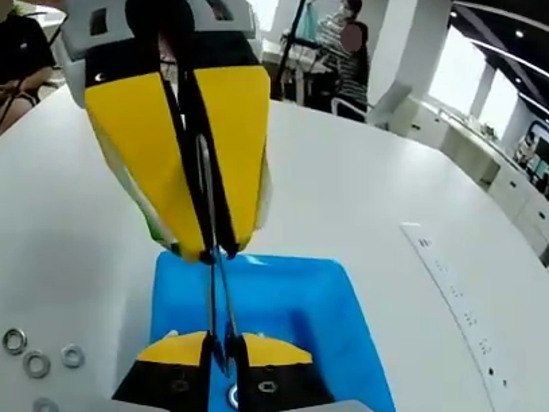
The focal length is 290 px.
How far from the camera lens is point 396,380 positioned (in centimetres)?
18.2

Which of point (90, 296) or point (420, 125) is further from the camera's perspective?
point (420, 125)

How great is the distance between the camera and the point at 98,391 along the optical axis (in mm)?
114

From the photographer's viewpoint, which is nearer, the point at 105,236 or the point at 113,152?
the point at 113,152

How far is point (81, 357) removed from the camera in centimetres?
12.4

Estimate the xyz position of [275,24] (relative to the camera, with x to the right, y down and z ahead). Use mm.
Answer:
(115, -2683, 3632)

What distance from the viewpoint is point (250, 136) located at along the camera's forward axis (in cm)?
6.8

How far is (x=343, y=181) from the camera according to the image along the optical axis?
422 mm

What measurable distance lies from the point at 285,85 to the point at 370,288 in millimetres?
2220

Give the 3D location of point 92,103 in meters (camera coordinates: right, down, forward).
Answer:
(-0.044, -0.026, 0.057)

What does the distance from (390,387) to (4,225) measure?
35.1cm

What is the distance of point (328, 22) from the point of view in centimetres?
153.4

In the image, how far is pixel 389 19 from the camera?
3327 millimetres

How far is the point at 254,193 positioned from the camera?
6.3 centimetres

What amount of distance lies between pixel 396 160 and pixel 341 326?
0.522 m

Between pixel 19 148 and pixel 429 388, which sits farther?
pixel 19 148

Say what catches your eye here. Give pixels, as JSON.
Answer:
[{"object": "thin dark tweezers", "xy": [214, 296]}]

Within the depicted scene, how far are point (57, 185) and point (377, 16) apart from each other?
485.9 centimetres
